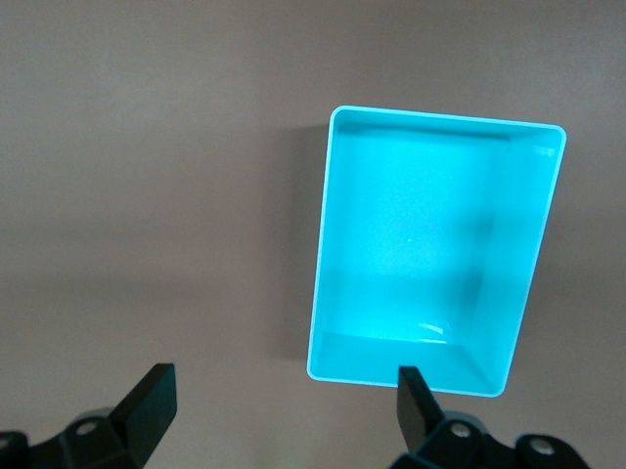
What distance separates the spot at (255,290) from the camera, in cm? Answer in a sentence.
The spot at (255,290) has a depth from the camera of 48.7 cm.

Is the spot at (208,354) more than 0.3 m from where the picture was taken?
Yes

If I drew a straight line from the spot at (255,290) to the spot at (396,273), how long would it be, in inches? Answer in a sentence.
The distance of the spot at (255,290) from the spot at (396,273) is about 7.2 in.

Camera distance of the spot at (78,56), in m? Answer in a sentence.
The estimated depth of the spot at (78,56) from the camera is 0.422 m.

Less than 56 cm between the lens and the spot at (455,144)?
Yes

